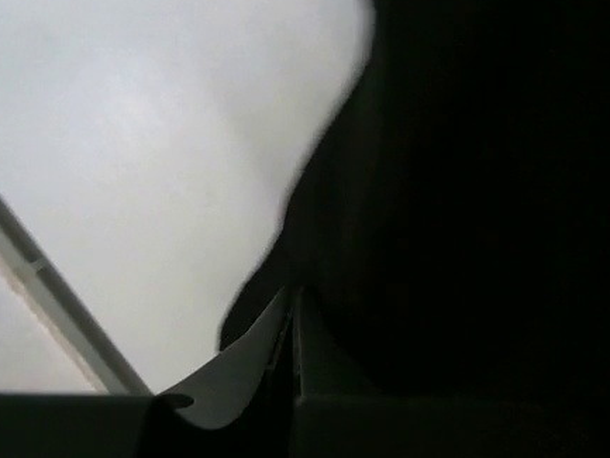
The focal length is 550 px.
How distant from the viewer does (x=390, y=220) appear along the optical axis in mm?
131

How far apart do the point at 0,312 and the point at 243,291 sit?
0.575ft

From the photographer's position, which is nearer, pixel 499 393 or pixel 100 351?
pixel 499 393

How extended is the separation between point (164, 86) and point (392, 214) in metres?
0.075

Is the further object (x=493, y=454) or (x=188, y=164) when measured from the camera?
(x=188, y=164)

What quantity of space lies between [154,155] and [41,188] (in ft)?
0.235

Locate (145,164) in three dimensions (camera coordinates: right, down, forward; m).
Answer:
(-0.051, -0.021, 0.177)

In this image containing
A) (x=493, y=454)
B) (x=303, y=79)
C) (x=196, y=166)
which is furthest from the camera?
(x=196, y=166)

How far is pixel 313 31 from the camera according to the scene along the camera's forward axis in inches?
4.85

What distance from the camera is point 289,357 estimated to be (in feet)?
0.328

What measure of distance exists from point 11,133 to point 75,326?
10.3 cm

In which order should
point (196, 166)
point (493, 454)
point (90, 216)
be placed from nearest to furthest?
1. point (493, 454)
2. point (196, 166)
3. point (90, 216)

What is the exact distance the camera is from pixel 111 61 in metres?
0.161

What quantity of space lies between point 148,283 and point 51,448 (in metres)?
0.187

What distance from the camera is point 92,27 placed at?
158mm

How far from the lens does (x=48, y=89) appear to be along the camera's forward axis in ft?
0.601

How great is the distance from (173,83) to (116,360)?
0.526ft

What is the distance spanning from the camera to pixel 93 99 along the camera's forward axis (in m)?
0.174

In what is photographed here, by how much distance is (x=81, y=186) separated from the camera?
0.665 ft

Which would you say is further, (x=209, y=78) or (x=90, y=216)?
(x=90, y=216)

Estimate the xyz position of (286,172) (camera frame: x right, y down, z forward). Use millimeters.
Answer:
(-5, -15, 149)

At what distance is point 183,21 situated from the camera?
0.141m

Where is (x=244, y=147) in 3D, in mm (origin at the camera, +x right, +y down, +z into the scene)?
(-16, -22, 152)
